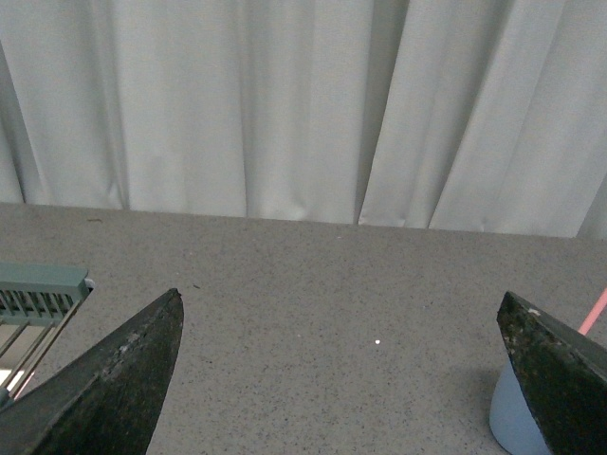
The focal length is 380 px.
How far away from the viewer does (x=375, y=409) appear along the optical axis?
0.38m

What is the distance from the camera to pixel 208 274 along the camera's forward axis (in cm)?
53.2

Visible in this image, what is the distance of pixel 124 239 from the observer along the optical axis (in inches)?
23.31

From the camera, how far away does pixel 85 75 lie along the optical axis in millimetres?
565

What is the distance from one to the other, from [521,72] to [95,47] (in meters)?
0.61

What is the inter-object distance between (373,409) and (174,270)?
32.2cm

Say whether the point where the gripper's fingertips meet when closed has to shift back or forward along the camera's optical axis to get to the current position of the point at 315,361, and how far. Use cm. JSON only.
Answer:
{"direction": "forward", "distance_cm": 31.6}

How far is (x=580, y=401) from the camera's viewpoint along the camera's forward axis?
7.3 centimetres

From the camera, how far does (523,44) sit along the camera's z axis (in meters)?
0.50

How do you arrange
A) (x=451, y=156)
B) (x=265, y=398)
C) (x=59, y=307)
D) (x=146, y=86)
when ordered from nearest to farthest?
(x=265, y=398)
(x=59, y=307)
(x=146, y=86)
(x=451, y=156)

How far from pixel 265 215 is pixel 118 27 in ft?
1.16

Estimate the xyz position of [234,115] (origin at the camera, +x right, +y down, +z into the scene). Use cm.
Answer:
(-10.4, -18.0, 57.5)

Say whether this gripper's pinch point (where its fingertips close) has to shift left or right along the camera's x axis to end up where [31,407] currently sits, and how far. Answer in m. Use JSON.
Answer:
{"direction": "left", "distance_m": 0.054}

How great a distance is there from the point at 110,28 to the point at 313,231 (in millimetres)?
419

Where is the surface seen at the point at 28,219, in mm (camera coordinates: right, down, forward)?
(-458, -23, 626)

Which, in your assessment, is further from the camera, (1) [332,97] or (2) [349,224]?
(2) [349,224]

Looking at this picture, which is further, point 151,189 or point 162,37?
point 151,189

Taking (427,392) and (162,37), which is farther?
(162,37)

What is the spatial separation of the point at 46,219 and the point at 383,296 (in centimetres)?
56.1

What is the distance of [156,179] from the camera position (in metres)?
0.64

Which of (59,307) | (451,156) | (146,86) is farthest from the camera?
(451,156)

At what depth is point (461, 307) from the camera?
504mm

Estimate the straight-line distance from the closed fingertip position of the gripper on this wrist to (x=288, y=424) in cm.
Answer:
30.4

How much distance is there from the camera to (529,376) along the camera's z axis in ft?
0.29

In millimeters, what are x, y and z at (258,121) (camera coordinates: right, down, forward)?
(-70, -174, 591)

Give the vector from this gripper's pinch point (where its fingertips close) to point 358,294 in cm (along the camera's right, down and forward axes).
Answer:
(6.4, 6.4, 41.2)

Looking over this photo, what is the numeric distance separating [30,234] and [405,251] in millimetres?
594
